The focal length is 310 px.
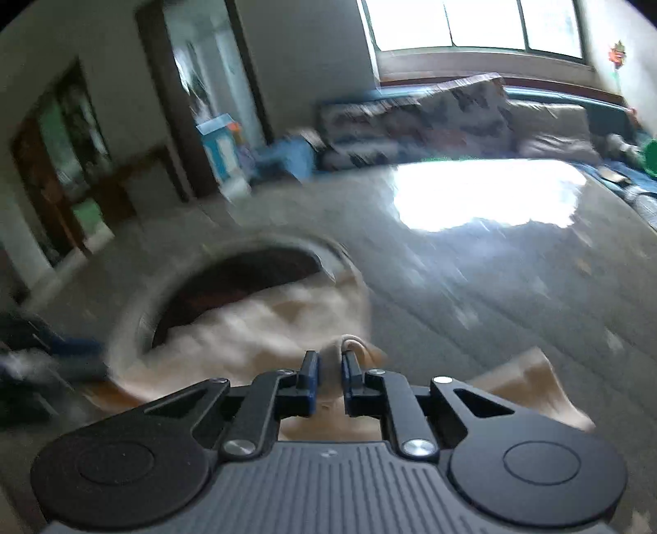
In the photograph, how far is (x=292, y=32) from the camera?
1425mm

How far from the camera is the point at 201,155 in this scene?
2235 millimetres

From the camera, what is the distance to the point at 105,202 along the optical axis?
220.1cm

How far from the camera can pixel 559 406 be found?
0.155 m

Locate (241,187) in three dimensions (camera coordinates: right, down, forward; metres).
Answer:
(-0.864, -0.970, 2.808)

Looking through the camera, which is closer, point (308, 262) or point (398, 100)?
point (308, 262)

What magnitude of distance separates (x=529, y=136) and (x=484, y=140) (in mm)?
296

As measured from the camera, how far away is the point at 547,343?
7.86 inches

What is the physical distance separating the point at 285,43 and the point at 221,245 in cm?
181.0

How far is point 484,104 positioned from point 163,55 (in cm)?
231.7

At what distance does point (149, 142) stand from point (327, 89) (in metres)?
1.519

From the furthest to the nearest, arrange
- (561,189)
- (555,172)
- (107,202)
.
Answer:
(107,202), (555,172), (561,189)

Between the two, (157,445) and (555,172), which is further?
(555,172)

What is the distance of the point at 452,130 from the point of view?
4.695 ft

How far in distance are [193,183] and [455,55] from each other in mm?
2364

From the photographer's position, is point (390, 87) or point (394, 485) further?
point (390, 87)

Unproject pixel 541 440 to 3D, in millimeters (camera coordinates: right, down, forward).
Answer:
(52, 38, 54)

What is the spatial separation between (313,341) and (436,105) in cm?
170.0

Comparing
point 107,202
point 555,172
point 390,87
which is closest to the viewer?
point 555,172

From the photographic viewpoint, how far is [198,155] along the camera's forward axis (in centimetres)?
220.3

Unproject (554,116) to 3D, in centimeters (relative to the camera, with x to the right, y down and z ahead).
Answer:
(130.8, -98.7, 120.0)

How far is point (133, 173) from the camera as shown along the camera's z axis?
1.776 metres

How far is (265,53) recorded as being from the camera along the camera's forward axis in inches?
60.27
